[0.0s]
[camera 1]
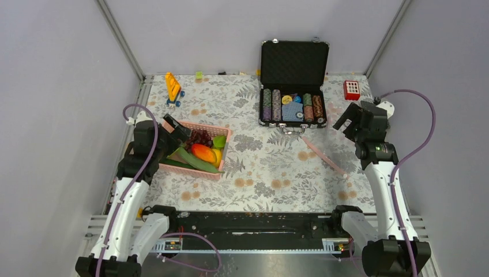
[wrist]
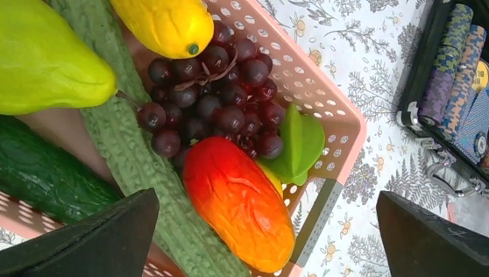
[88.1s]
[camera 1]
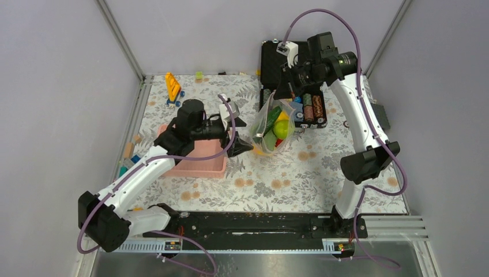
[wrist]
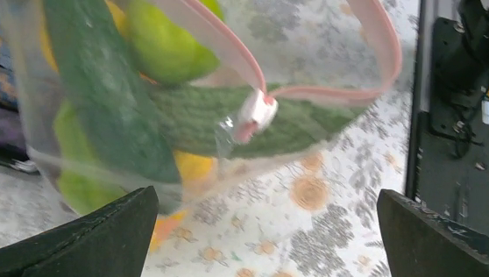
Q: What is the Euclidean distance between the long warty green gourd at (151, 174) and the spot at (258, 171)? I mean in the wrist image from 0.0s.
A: The Euclidean distance from the long warty green gourd at (151, 174) to the spot at (258, 171) measures 7.5 cm.
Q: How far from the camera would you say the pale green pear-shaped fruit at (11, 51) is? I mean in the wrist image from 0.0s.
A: The pale green pear-shaped fruit at (11, 51) is at a depth of 20.5 cm.
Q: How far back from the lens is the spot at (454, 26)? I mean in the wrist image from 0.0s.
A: The spot at (454, 26) lies at roughly 49.0 cm from the camera.
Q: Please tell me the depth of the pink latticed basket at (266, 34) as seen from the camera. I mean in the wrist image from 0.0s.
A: The pink latticed basket at (266, 34) has a depth from the camera of 29.7 cm.
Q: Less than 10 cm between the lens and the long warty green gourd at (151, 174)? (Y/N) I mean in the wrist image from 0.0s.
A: N.
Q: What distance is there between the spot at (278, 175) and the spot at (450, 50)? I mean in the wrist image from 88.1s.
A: As the crow flies, the spot at (278, 175) to the spot at (450, 50) is 31.0 cm.
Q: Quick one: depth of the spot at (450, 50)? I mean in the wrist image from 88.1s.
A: The camera is separated from the spot at (450, 50) by 50.9 cm.
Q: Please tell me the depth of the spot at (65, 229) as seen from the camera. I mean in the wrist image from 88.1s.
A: The spot at (65, 229) is at a depth of 10.2 cm.
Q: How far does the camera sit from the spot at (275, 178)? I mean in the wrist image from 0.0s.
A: The range from the camera to the spot at (275, 178) is 31.8 cm.
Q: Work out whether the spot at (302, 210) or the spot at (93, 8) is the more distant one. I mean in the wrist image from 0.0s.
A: Of the two, the spot at (302, 210) and the spot at (93, 8), the farther is the spot at (302, 210).
